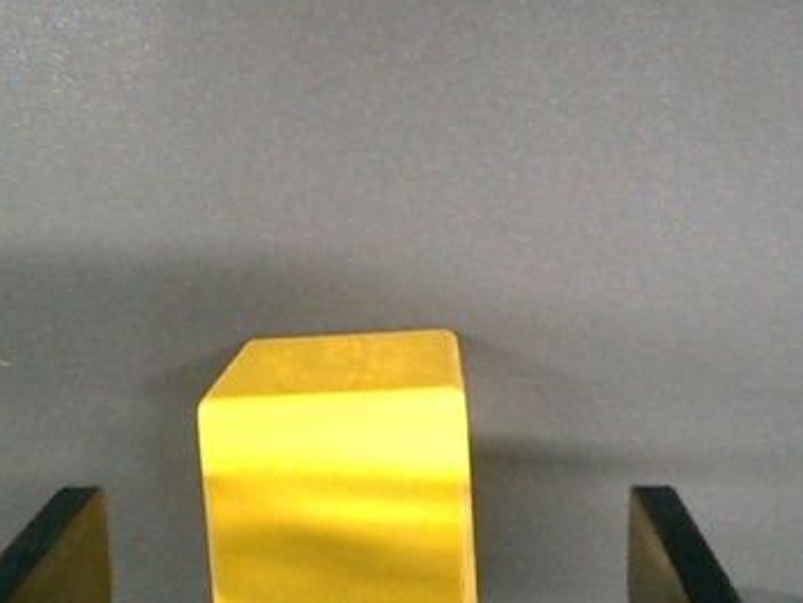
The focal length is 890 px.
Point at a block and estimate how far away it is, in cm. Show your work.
Pixel: (334, 436)
Edge pixels: (205, 499), (471, 484)
Size in the image = √((471 - 205)² + (499 - 484)²) = 266 px
True size ≈ 4.8 cm
Depth = focal length × true size / size in the image = 890 × 4.8 / 266 = 16.1 cm
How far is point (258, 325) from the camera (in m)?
0.21
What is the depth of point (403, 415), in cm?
16.0
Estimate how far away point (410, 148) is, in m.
0.21
